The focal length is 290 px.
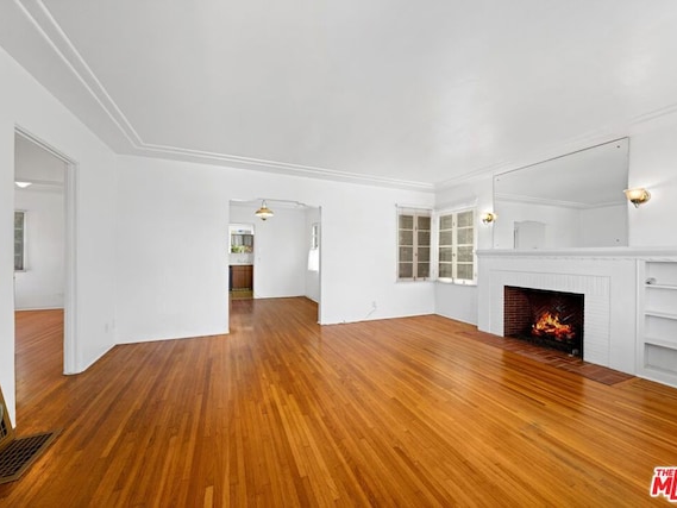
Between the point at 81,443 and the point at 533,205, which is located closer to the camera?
the point at 81,443

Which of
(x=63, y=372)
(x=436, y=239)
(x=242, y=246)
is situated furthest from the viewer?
(x=242, y=246)

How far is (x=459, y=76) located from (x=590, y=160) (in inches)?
101

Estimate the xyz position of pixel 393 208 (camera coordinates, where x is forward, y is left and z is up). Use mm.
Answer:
(6047, -1107, 934)

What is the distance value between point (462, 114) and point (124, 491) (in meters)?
4.02

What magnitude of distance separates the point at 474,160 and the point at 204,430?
4.75 metres

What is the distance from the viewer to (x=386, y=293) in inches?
235

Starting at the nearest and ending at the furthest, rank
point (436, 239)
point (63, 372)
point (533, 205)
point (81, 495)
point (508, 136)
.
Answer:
point (81, 495) < point (63, 372) < point (508, 136) < point (533, 205) < point (436, 239)

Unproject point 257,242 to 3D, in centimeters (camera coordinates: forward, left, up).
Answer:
(803, 227, 34)

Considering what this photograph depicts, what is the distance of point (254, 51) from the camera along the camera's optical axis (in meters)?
2.09

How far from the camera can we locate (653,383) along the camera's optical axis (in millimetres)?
3073

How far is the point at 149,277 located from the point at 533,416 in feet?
15.7

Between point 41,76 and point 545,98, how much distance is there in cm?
431

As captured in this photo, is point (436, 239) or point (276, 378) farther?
point (436, 239)

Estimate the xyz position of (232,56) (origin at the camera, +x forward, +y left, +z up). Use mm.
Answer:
(2136, 792, 1469)

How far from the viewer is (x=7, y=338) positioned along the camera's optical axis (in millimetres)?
1977

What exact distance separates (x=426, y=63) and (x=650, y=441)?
316 centimetres

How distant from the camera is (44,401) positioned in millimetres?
2443

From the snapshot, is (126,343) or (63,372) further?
(126,343)

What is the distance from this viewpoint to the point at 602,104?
289 cm

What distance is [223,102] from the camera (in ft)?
9.10

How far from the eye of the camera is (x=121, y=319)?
157 inches

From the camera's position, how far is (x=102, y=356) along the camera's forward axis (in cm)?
350
